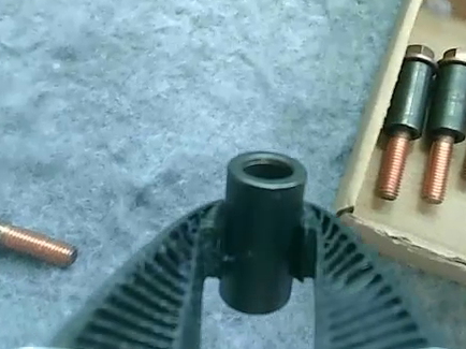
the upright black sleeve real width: 1.9 cm.
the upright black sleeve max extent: 4.1 cm.
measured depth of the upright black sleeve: 11.3 cm.
